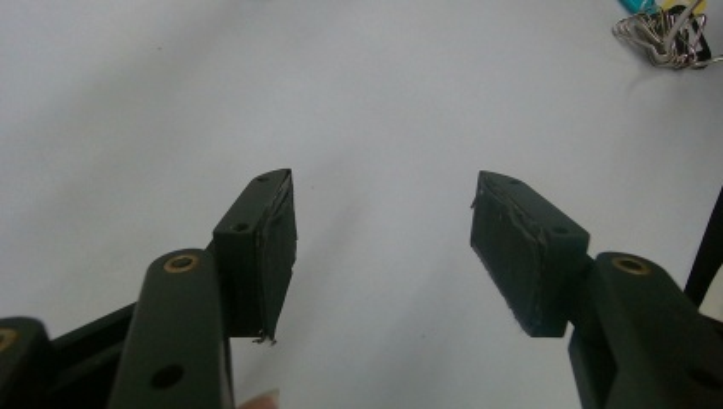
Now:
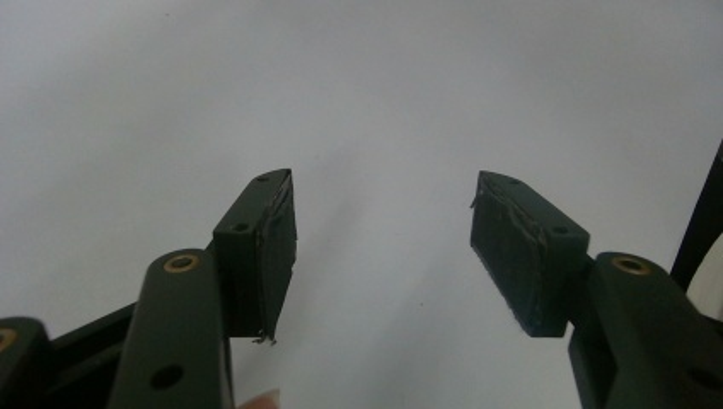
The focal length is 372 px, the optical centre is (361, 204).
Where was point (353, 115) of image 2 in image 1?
[350, 141]
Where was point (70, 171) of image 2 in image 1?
[69, 216]
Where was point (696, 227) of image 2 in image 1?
[712, 239]
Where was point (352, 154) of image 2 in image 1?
[349, 182]
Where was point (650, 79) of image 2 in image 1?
[660, 83]
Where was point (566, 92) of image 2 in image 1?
[571, 104]
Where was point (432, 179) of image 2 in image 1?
[432, 204]
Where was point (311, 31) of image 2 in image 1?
[305, 56]
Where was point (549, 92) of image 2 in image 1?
[553, 105]
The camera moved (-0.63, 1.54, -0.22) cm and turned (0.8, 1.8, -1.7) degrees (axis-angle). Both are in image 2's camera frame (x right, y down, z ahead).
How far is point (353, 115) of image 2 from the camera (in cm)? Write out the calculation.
In image 1: (350, 141)
Lens distortion: small
With the camera's turn undone = (350, 141) rotated by (-0.8, -1.8, 1.7) degrees = (340, 146)
Disparity in y = 146 − 115 = 31 px
Pixels from centre = 146 − 204 = -58 px
Depth = (focal length × move down − pixels from centre × move ahead) ÷ disparity = (372 × 1.54 − (-58) × (-0.22)) ÷ 31 = (572.88 − 12.76) ÷ 31 = 560.12 ÷ 31 = 18.1 cm
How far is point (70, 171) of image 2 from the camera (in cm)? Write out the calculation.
In image 1: (69, 216)
Lens distortion: small
With the camera's turn undone = (69, 216) rotated by (-0.8, -1.8, 1.7) degrees = (49, 213)
Disparity in y = 213 − 171 = 42 px
Pixels from centre = 213 − 204 = 9 px
Depth = (focal length × move down − pixels from centre × move ahead) ÷ disparity = (372 × 1.54 − 9 × (-0.22)) ÷ 42 = (572.88 − (-1.98)) ÷ 42 = 574.86 ÷ 42 = 13.7 cm
